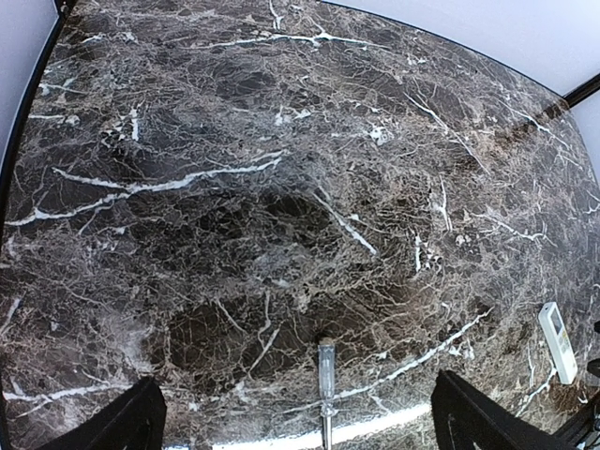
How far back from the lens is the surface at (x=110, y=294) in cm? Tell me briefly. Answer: Approximately 23.7cm.
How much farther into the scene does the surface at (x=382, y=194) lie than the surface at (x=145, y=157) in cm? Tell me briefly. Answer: It's 5.8cm farther away.
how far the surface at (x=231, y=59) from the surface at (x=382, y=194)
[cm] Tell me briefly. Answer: The distance is about 23.0cm.
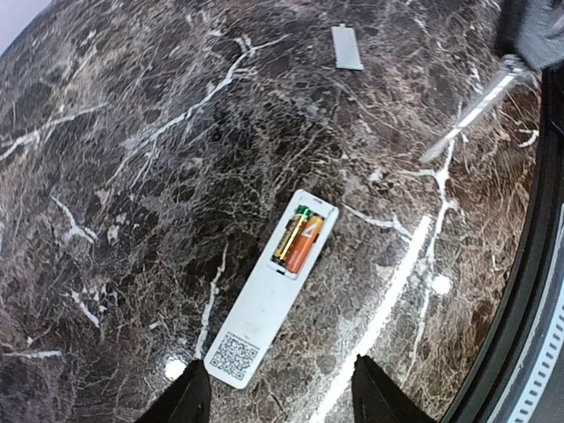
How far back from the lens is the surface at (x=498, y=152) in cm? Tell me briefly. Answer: Approximately 25.4cm.
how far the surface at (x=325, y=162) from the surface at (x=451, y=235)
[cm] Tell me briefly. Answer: The distance is about 12.9cm.
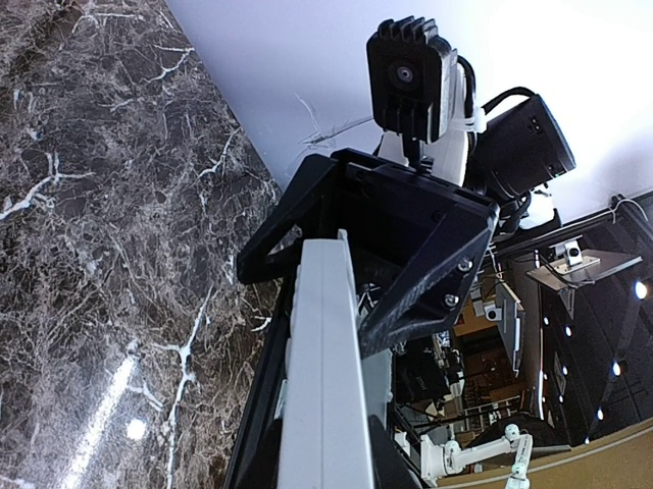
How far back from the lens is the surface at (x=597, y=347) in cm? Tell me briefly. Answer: Approximately 366.6cm.
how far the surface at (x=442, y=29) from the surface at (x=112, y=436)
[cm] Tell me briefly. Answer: The distance is about 72.9cm.
